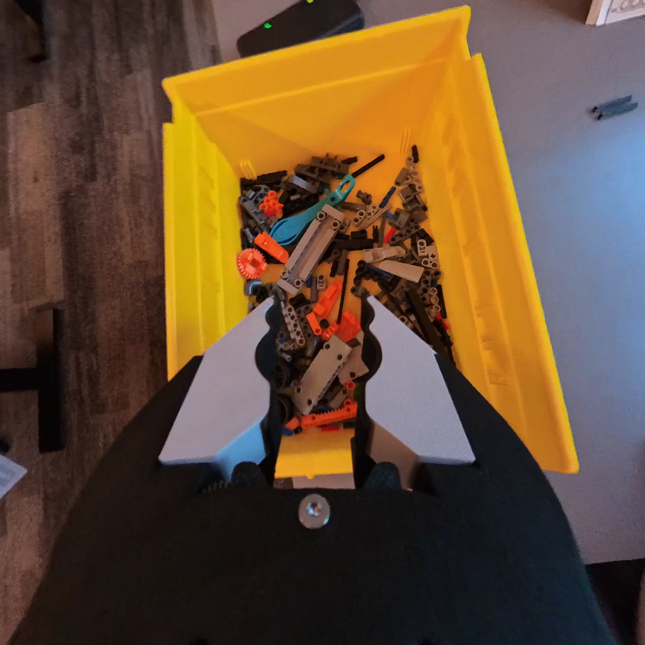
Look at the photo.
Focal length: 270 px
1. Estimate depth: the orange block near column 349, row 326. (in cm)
24.8 cm
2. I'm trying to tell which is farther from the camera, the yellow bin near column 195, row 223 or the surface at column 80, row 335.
the surface at column 80, row 335
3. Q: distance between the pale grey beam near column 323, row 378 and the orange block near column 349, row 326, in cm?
5.3 cm
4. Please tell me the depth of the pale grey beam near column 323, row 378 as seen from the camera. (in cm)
23.2 cm
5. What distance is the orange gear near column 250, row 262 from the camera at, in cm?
25.3 cm
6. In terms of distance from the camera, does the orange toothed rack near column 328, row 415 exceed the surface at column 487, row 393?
yes
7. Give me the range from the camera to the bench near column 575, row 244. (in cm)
24.1 cm
